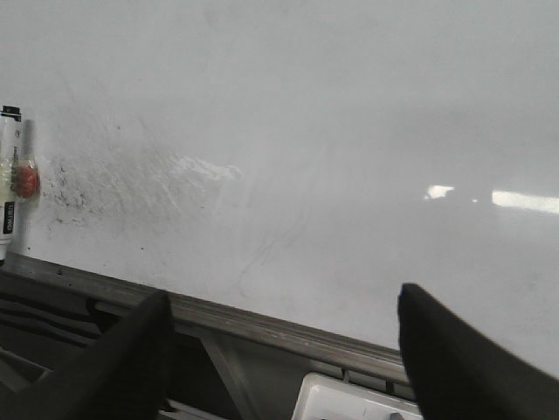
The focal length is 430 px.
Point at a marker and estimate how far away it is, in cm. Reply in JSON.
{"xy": [10, 115], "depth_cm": 36.7}
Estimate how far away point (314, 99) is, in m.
0.282
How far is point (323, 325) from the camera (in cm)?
28.7
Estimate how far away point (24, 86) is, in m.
0.384
